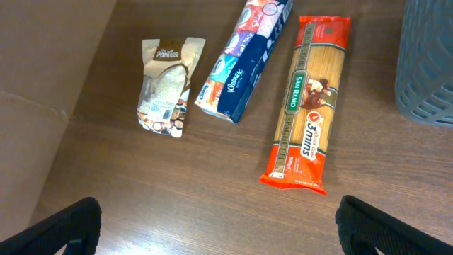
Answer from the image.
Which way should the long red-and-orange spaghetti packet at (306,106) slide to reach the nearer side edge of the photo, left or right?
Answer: Right
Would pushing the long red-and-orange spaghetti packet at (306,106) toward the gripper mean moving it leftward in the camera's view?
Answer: Yes
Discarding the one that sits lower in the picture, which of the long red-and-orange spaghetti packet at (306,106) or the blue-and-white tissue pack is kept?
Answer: The blue-and-white tissue pack
